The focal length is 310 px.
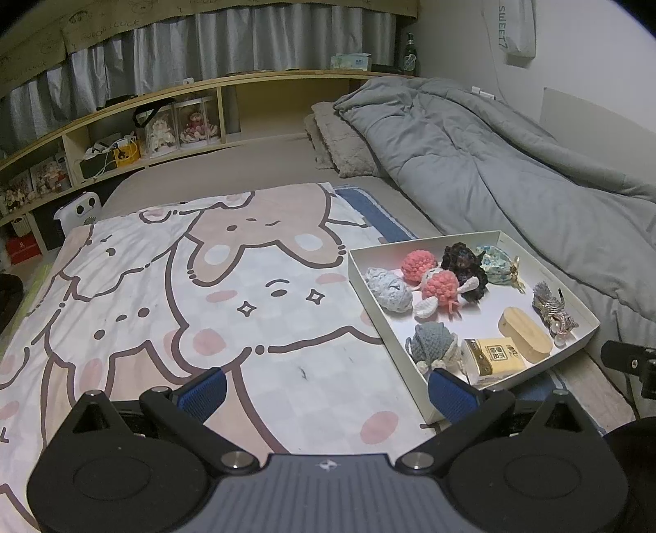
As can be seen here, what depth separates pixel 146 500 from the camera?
4.1cm

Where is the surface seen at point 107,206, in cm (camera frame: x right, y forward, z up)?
(-70.2, 75.2, 29.9)

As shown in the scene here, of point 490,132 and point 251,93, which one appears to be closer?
point 490,132

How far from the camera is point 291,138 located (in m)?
1.131

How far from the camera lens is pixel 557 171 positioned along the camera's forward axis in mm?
610

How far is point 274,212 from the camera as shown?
0.645 metres

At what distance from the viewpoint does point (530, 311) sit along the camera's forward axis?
1.347ft

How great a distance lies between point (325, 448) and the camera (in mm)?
271

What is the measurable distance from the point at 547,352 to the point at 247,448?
375 mm

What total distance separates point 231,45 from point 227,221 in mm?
1104

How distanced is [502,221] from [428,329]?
0.358 metres

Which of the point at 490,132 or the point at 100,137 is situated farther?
the point at 100,137

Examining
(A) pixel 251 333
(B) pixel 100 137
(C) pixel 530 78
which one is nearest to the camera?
(A) pixel 251 333

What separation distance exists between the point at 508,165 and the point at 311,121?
833 mm

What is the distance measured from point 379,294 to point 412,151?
531 mm

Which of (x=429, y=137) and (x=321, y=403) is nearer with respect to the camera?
(x=321, y=403)

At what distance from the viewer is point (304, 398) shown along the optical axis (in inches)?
12.49

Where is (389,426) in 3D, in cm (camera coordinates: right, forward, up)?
(6.2, 29.0, -12.9)

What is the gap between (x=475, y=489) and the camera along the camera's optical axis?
0.047 m

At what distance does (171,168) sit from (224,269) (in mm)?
749

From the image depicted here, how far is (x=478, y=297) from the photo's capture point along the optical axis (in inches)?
17.01

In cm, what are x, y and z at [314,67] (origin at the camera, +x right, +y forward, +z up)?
(-6.9, 120.0, 115.5)

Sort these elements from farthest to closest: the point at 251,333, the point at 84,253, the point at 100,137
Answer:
the point at 100,137 → the point at 84,253 → the point at 251,333
